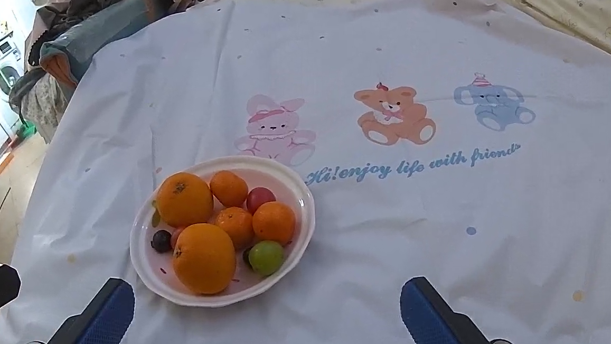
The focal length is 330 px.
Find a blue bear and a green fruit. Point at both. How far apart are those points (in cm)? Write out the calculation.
Blue bear: at (498, 104), depth ~ 37.2 cm
Green fruit: at (266, 255), depth ~ 28.3 cm
Gap across the image ~ 37.9 cm
Depth gap = 37.2 - 28.3 = 8.9 cm
Distance = sqrt(gap across the image**2 + depth gap**2) = sqrt(37.9**2 + 8.9**2) = 38.9 cm
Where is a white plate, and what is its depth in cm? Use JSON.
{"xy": [154, 269], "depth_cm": 31.1}
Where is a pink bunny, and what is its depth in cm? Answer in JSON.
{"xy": [275, 136], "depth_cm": 44.2}
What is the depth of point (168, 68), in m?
0.626
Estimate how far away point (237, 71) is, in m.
0.570
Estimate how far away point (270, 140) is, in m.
0.440
